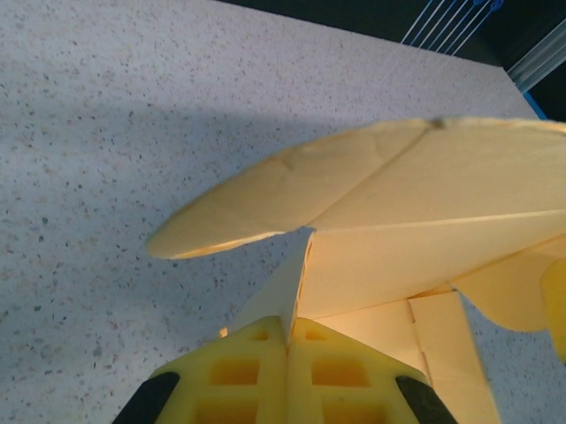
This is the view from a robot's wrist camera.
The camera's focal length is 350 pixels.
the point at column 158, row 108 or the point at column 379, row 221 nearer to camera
the point at column 379, row 221
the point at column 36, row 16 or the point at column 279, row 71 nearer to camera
the point at column 36, row 16
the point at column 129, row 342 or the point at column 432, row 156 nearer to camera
the point at column 432, row 156
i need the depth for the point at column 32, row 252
7.6in
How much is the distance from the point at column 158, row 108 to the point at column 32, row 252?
5.6in
